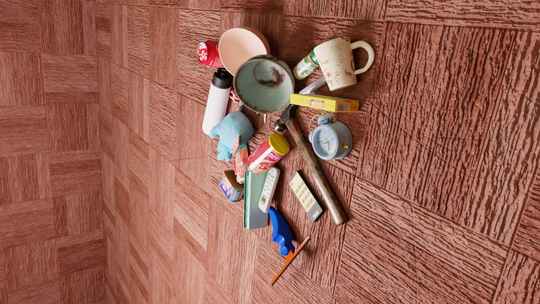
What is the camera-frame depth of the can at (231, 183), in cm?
128.3
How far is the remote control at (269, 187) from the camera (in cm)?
111.4
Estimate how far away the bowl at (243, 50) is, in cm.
108.3
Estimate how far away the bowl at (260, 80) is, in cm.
101.2
